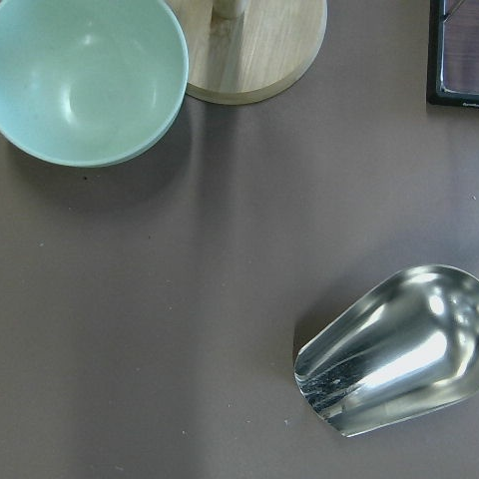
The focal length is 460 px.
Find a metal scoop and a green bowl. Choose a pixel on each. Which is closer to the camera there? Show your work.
Metal scoop: at (420, 344), depth ≈ 35.3 cm
Green bowl: at (81, 79), depth ≈ 39.0 cm
Compare the depths: 35.3 < 39.0
Answer: metal scoop
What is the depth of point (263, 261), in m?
0.38
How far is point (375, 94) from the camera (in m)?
0.40
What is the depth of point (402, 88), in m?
0.41
